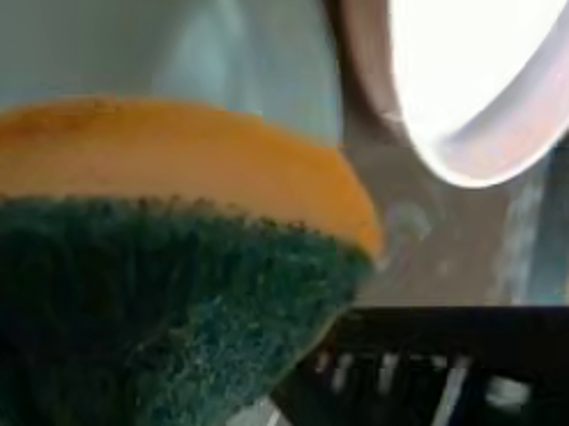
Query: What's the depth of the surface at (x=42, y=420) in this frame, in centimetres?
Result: 6.9 cm
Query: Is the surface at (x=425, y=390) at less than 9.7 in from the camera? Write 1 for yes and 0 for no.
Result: 1
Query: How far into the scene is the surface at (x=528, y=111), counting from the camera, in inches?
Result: 11.7 in
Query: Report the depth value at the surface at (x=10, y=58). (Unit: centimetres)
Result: 13.7 cm
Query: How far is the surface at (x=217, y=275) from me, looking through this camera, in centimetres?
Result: 6.8 cm
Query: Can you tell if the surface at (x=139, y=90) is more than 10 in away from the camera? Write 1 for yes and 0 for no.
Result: 0
